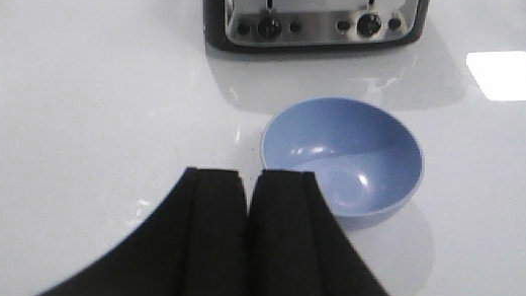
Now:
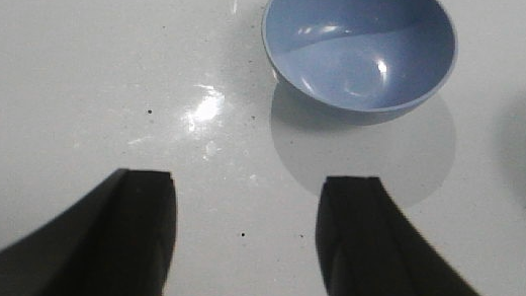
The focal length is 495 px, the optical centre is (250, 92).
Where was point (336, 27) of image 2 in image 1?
[323, 149]
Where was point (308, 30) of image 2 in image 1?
[299, 151]
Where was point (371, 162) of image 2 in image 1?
hidden
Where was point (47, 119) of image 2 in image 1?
[72, 230]
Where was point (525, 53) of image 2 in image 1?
[489, 171]
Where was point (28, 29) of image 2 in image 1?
[61, 154]
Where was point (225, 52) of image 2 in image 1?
hidden
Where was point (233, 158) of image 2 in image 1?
hidden
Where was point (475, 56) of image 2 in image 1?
[446, 174]
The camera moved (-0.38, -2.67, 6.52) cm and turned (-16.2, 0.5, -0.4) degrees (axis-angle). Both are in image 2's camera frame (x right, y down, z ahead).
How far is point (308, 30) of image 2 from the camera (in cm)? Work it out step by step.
Match in image 1: (299, 151)
Lens distortion: small
Without the rotation = (299, 151) rotated by (16.2, -0.5, 0.4) degrees = (295, 10)
Shift in y = 10 − 30 = -20 px
Pixels from centre = 10 − 92 = -82 px
Depth = (focal length × move down − pixels from centre × move ahead) ÷ shift = (495 × (-2.67) − (-82) × 6.52) ÷ (-20) = (-1321.65 − (-534.64)) ÷ (-20) = -787.01 ÷ (-20) = 39.4 cm
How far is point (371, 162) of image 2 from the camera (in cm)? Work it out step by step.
Match in image 1: hidden, so can't triangulate
Estimated depth ≈ 35.1 cm
